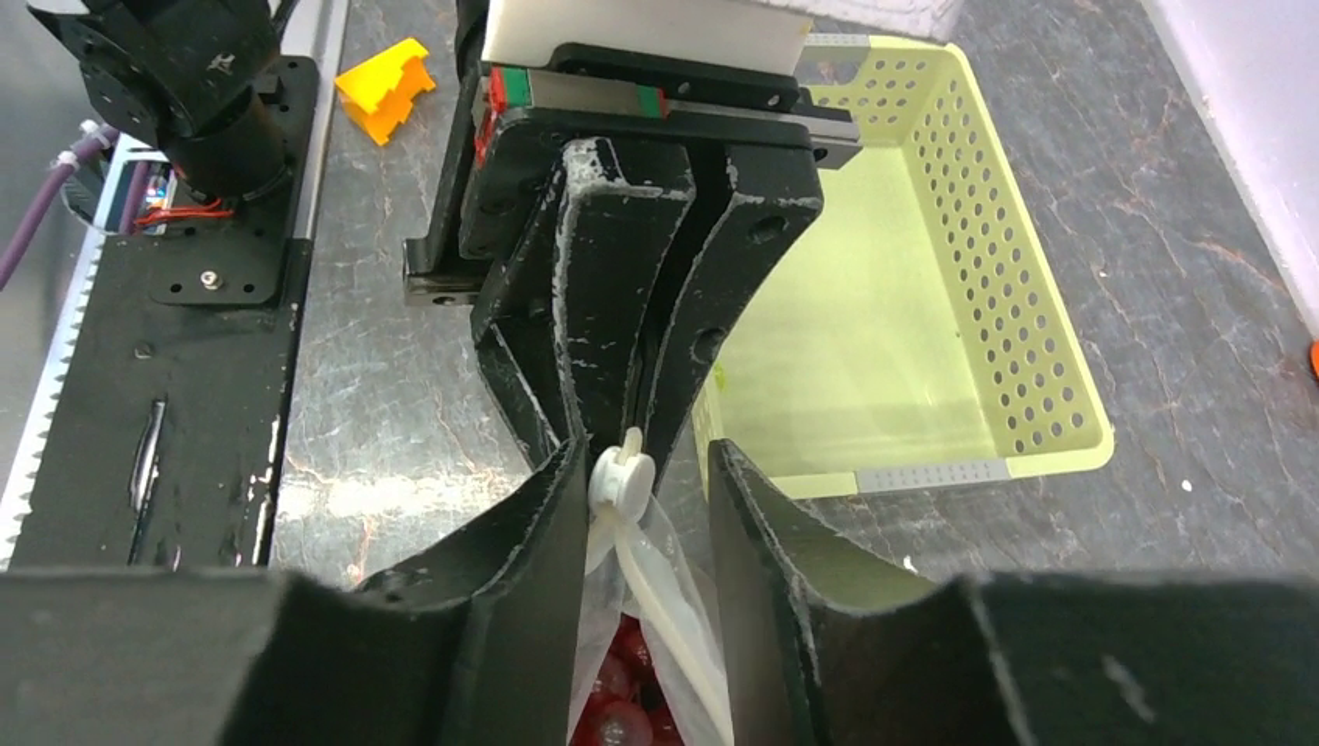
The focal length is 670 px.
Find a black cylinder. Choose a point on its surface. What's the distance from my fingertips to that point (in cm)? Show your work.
Where the fingertips would meet: at (649, 451), depth ≈ 15.0 cm
Black cylinder: at (226, 162), depth ≈ 38.2 cm
Forward = object depth − fingertip depth = 38.2 − 15.0 = 23.2 cm
Right of the fingertips ≈ -24.5 cm
Down from the fingertips ≈ -13.9 cm
Distance = √(forward² + right² + down²) = √(23.2² + (-24.5)² + (-13.9)²) = 36.5 cm
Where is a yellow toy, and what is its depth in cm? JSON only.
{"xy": [381, 84], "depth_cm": 44.1}
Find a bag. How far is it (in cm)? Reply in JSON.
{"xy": [638, 583], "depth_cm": 15.3}
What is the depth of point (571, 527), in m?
0.095
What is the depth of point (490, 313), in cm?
16.5
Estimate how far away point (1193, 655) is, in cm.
3.1
